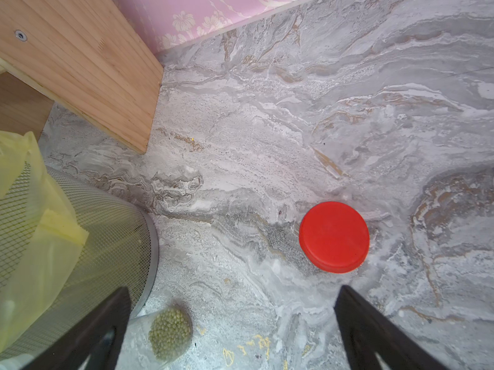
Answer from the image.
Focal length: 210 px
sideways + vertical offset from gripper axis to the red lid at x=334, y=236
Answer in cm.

Move the gripper 10.7 cm to the right and 6.0 cm down.

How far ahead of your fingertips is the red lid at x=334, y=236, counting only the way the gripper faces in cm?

About 11.0 cm along the axis.

